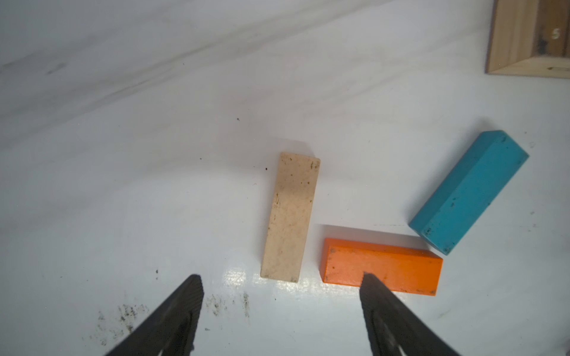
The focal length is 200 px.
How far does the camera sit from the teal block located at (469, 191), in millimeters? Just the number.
146
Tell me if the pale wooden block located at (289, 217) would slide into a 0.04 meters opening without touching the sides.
Yes.
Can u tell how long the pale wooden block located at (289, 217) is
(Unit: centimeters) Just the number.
8.8
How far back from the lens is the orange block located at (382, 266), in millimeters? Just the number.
151
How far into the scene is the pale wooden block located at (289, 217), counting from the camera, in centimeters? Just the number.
14.4
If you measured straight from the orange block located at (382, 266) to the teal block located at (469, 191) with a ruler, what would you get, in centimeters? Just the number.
8.2
